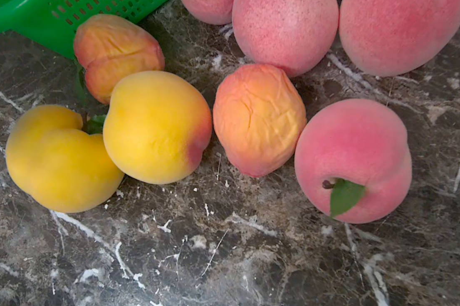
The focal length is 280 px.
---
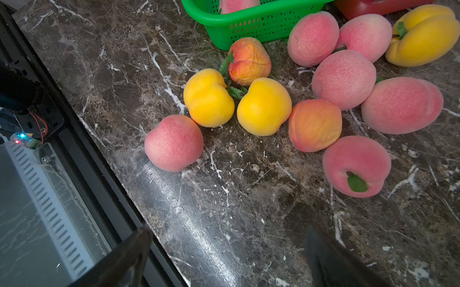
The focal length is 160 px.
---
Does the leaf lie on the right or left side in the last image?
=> right
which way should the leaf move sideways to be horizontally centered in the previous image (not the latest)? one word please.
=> left
